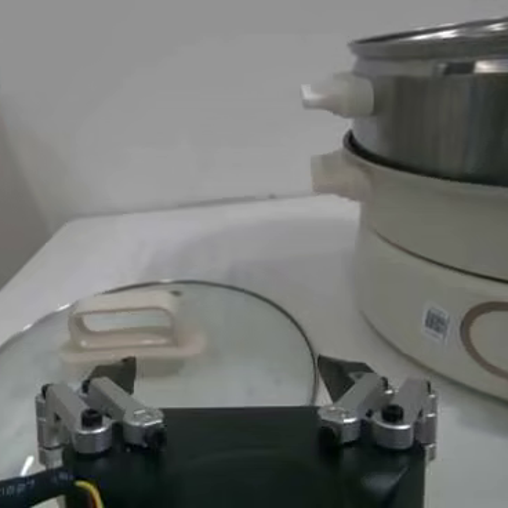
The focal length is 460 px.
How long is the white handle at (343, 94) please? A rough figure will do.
46 millimetres.
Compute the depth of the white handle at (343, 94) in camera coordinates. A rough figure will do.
297 millimetres.
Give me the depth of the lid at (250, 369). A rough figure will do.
350 millimetres.
